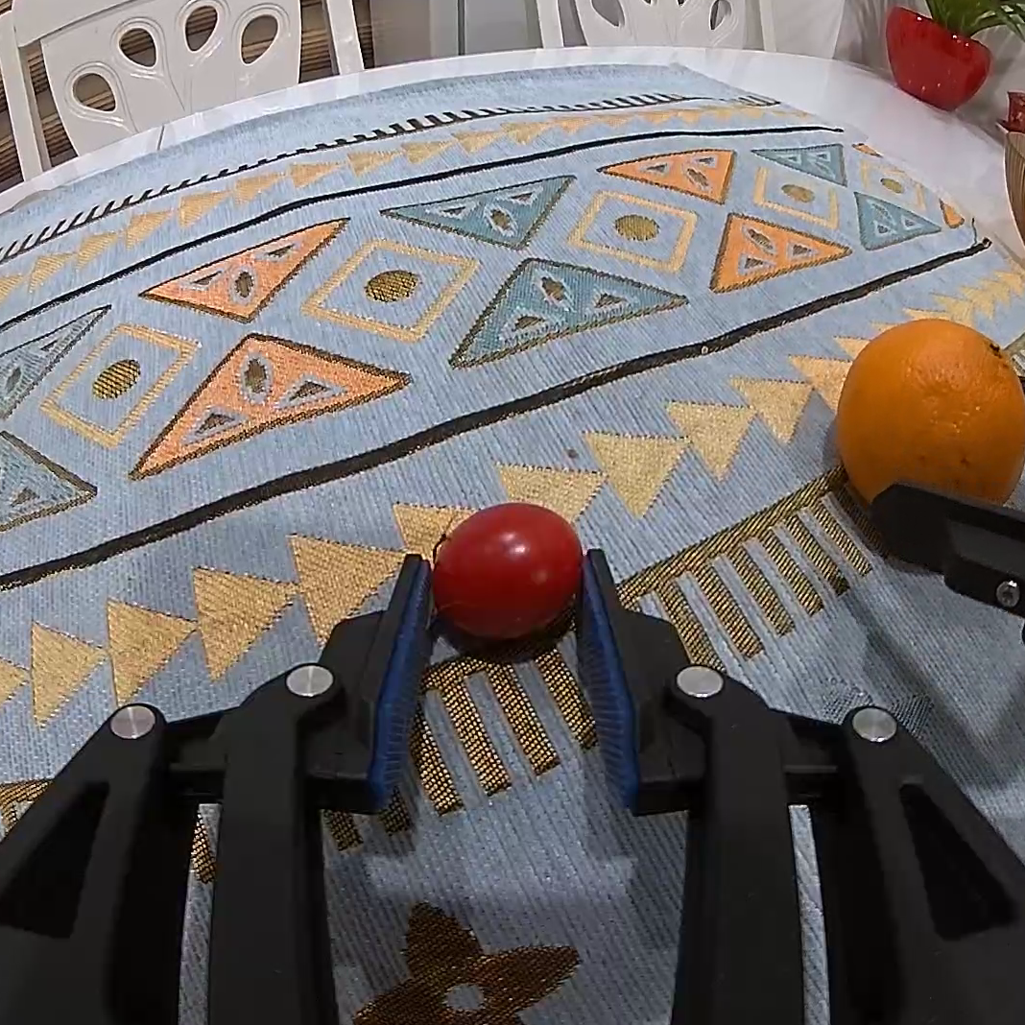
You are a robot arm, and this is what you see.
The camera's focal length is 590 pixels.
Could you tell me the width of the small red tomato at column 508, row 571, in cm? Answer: 2.9 cm
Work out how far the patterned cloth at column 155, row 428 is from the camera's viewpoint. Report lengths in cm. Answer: 15.7 cm
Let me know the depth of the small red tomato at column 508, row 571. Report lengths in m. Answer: 0.108 m
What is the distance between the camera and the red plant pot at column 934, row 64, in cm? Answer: 48.2 cm
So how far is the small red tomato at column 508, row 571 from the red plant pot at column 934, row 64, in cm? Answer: 81.0 cm
